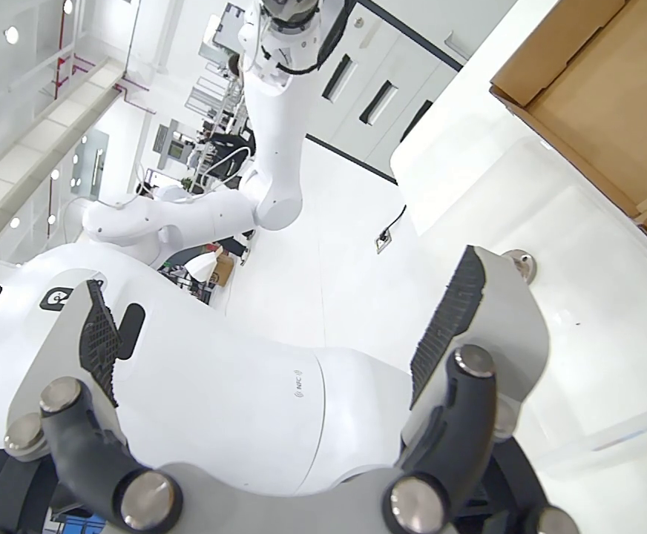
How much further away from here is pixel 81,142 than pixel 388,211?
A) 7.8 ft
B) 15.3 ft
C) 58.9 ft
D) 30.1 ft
A) 7.8 ft
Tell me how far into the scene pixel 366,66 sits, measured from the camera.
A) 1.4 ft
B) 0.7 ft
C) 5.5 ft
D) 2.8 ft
D) 2.8 ft
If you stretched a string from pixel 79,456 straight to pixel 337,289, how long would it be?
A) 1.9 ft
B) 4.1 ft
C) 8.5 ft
C) 8.5 ft
